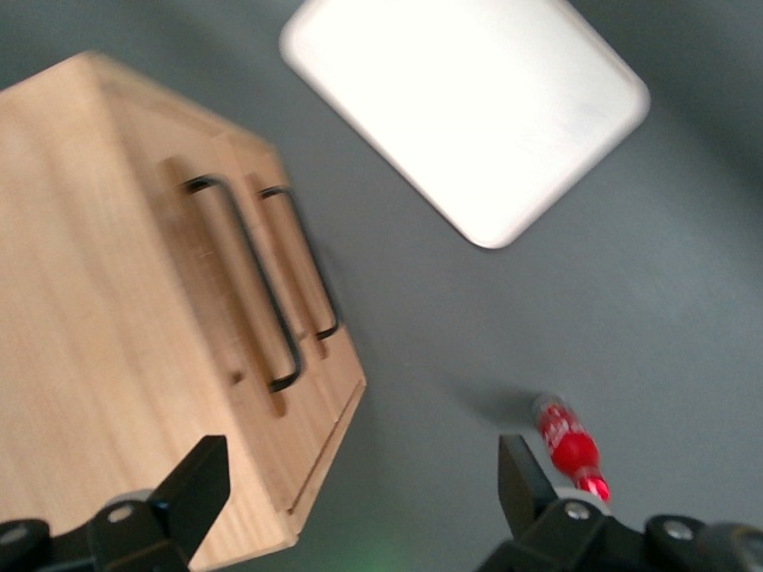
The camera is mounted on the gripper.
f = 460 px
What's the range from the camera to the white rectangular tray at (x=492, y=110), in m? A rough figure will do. The camera is 0.57 m from the white rectangular tray at (x=492, y=110).
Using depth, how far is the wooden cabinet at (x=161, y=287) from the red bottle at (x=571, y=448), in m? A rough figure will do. approx 0.43 m
